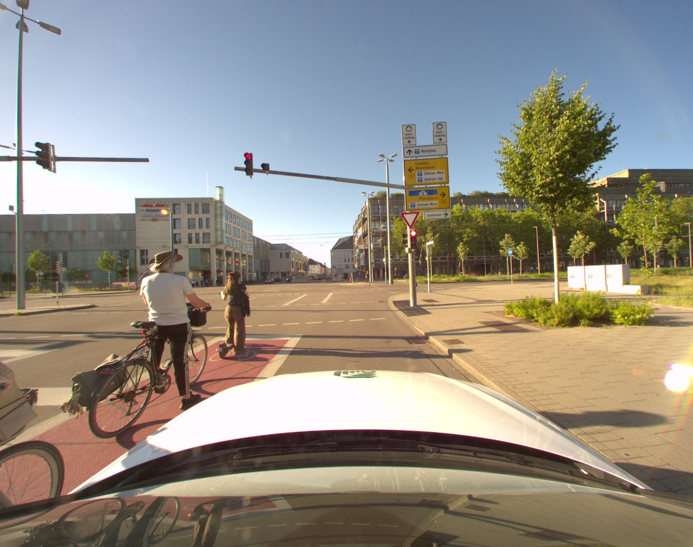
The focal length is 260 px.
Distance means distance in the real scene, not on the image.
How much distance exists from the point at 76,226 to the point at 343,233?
66.7 meters

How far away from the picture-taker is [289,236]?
3414 centimetres

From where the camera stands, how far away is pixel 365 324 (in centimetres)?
760

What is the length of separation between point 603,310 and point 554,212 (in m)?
2.77

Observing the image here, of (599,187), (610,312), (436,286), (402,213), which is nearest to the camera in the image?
(610,312)

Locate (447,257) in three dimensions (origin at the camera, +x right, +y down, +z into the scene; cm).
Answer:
(2493, -384, 6756)

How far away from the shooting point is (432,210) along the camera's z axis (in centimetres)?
1133

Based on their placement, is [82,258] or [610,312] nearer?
[610,312]

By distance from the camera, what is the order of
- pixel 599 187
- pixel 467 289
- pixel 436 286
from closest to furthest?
1. pixel 599 187
2. pixel 467 289
3. pixel 436 286

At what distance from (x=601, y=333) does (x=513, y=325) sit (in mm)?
1570

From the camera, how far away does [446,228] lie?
186 feet

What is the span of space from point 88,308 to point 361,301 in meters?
13.6

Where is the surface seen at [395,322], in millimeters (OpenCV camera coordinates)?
(1331, 1516, 7915)

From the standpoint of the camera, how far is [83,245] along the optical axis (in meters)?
59.4

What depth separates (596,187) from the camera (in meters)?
6.87

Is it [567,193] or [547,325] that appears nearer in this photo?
[547,325]

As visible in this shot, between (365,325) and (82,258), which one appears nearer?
(365,325)

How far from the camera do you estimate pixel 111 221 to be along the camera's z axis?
60.1 meters

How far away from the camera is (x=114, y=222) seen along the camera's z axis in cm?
6005

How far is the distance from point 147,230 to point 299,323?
70514 millimetres

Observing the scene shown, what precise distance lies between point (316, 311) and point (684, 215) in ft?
302

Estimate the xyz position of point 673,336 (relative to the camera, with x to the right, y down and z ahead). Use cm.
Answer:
(592, 117, 477)

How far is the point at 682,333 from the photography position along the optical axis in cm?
489
